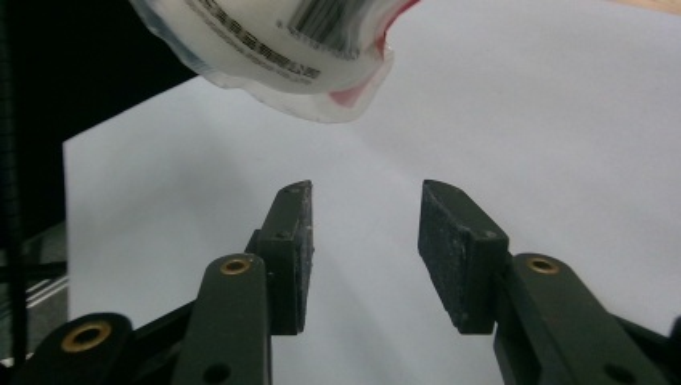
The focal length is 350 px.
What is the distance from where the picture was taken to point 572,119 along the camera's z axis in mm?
235

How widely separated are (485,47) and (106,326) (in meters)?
0.340

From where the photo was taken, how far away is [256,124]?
1.025ft

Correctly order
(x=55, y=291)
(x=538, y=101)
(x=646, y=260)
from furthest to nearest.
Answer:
(x=55, y=291) > (x=538, y=101) > (x=646, y=260)

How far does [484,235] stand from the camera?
73 millimetres

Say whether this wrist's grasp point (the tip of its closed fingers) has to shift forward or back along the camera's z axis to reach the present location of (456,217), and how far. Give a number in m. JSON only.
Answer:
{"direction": "back", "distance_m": 0.031}

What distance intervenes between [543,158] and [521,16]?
187 millimetres

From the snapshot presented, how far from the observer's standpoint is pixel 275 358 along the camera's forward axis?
7.01 inches

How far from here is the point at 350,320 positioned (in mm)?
182

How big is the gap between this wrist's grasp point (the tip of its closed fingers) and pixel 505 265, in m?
0.048

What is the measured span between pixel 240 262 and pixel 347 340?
0.397 feet

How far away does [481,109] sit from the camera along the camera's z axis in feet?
0.855

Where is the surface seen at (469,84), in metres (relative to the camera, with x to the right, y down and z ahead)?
(0.105, -0.088, 0.282)

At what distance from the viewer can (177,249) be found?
0.241 meters

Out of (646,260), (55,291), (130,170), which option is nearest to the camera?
(646,260)

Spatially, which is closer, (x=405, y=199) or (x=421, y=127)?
(x=405, y=199)

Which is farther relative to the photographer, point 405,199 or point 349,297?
point 405,199

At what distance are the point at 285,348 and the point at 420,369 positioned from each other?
0.224 feet

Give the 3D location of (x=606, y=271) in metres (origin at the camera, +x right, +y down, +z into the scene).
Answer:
(0.130, 0.039, 0.169)

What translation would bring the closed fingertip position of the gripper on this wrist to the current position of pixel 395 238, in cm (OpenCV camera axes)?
(2.4, 2.1, 9.5)

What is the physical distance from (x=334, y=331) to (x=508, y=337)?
12.6cm

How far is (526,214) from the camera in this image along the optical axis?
19.8 centimetres

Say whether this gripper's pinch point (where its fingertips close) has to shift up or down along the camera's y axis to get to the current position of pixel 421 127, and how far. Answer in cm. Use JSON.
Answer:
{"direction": "up", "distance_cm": 5.5}

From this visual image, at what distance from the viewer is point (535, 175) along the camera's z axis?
0.214 m

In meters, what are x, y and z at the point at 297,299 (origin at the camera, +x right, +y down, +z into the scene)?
(-0.010, 0.025, 0.080)

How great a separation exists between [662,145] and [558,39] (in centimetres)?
13.6

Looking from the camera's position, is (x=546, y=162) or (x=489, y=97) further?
(x=489, y=97)
